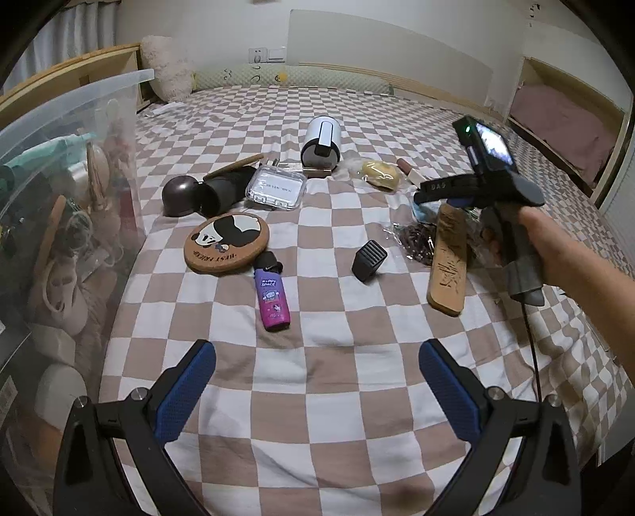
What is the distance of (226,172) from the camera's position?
29.0cm

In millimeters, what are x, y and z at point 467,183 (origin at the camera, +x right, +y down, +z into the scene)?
(159, -92, 206)

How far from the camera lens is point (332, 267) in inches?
9.64

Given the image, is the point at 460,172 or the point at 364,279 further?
the point at 460,172

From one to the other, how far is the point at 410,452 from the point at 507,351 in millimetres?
153

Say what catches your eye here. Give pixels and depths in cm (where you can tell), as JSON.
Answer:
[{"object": "black clip", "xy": [369, 260], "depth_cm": 22.4}, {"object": "purple vape", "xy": [272, 294], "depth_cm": 20.8}, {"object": "checked bedspread", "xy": [318, 381], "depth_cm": 17.0}, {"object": "panda coaster", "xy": [226, 242], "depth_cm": 24.2}, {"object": "clear storage bin", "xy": [68, 206]}]

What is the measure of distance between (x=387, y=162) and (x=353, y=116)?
0.300 m

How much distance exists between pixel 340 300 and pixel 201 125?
565 mm

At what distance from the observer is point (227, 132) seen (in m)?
0.462

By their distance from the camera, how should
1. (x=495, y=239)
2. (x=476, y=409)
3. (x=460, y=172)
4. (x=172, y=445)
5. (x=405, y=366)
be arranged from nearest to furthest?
(x=476, y=409), (x=172, y=445), (x=405, y=366), (x=495, y=239), (x=460, y=172)

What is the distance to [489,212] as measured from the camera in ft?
0.718

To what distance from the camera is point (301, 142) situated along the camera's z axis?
1.458ft

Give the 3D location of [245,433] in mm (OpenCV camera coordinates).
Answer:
(-48, 111, 137)

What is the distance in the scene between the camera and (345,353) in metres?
0.187

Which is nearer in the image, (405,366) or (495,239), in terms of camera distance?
(405,366)

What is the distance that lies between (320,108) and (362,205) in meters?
0.507

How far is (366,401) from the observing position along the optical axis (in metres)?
0.162

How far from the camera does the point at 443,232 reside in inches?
10.63
